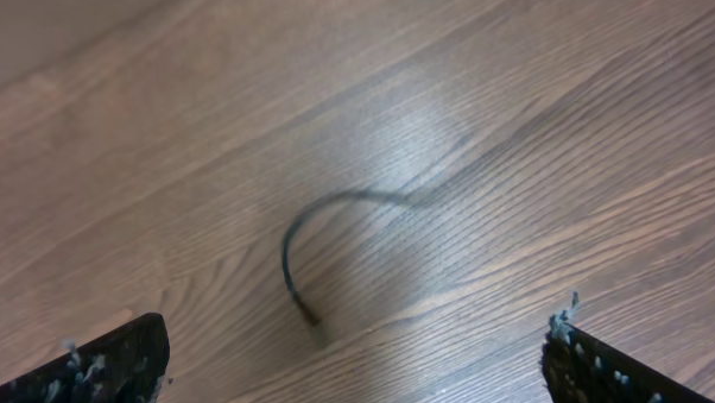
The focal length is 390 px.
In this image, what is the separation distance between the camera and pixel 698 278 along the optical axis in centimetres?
35.3

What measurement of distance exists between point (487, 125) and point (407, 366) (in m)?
0.240

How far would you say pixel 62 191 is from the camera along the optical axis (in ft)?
1.254

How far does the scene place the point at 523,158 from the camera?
1.196 feet

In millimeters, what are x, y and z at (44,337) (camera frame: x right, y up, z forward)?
(-306, -132, 376)

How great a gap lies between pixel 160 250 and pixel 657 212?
0.475m

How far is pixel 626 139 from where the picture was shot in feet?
1.185

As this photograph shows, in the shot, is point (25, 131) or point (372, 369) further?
point (25, 131)

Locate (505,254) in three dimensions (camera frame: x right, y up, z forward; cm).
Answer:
(13.9, -5.0, 36.1)

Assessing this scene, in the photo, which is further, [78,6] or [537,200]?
[78,6]

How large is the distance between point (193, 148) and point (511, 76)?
1.038 ft

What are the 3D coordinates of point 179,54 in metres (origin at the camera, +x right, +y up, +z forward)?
(-0.177, 0.147, 0.383)

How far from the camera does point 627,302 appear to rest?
0.355m

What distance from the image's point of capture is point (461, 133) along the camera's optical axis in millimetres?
368

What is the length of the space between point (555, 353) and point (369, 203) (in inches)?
11.14

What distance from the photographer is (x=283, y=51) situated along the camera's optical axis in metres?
0.379

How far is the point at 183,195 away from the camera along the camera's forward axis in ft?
1.237

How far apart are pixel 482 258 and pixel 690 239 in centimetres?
19.5

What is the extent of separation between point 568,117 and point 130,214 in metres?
0.435

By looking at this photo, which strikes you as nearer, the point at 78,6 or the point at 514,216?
the point at 514,216

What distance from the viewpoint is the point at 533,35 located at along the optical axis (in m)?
0.369
